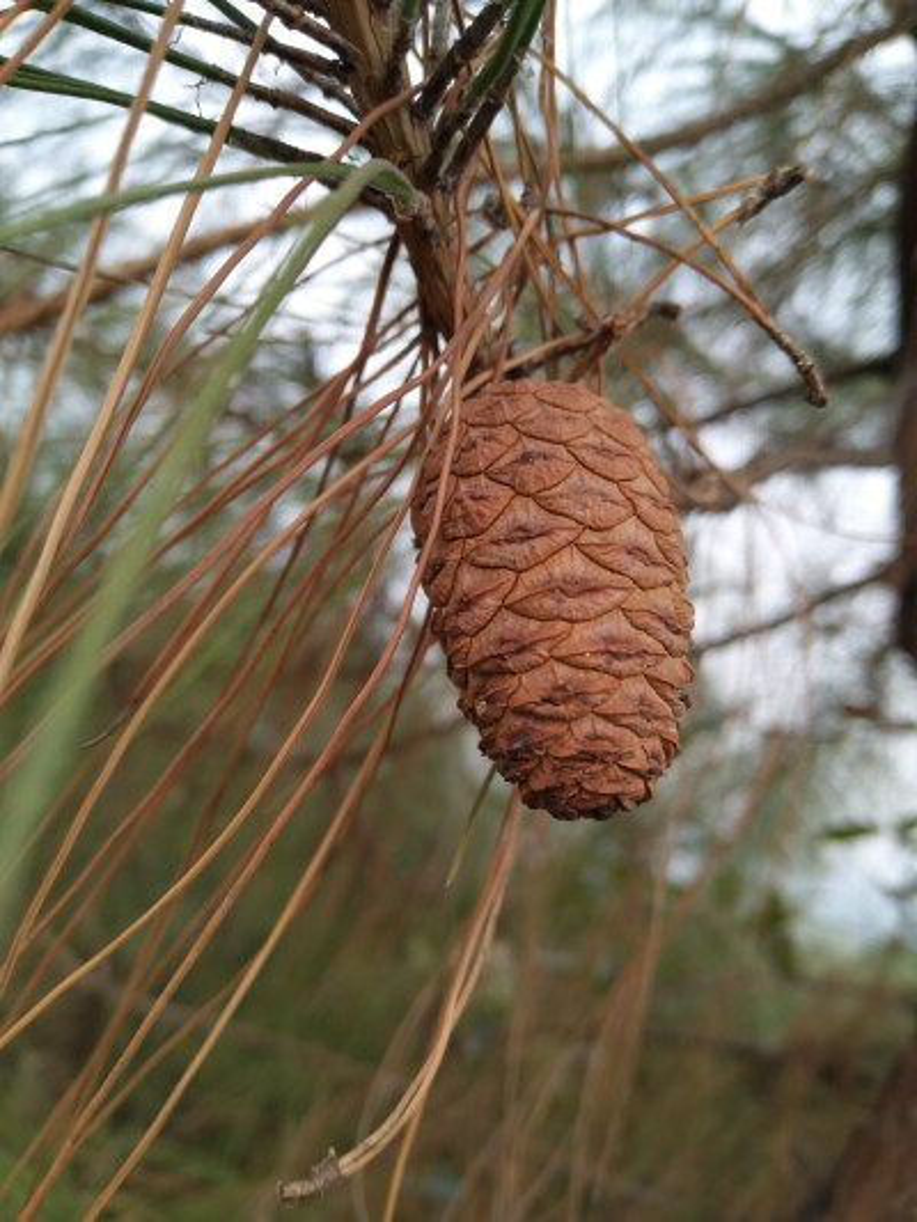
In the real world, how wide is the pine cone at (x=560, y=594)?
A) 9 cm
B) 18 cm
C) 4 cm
C
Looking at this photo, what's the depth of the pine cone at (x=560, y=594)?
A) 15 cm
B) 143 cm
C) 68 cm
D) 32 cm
D
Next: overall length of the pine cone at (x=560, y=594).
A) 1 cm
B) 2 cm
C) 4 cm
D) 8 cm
D
